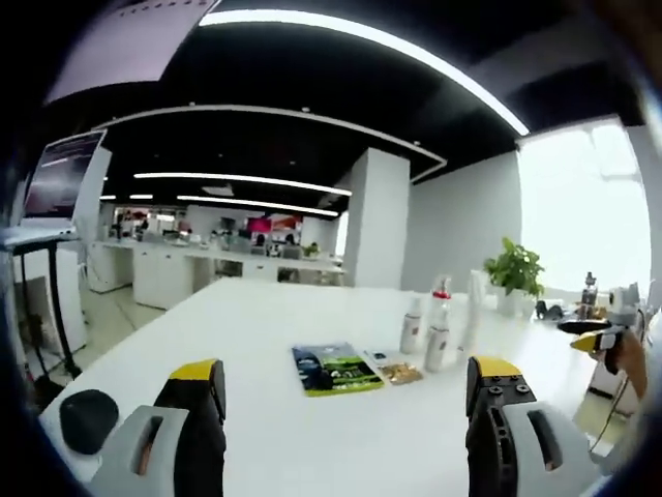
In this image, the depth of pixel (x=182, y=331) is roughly 33.6cm.
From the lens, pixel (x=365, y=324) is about 60.0cm away.
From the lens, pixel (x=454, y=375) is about 31.6cm away.
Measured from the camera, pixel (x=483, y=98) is 129.4cm away.
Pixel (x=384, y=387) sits 28.5cm from the camera.
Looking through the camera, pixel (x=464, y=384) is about 28.2cm away.
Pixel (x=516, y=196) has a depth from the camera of 194.6cm.
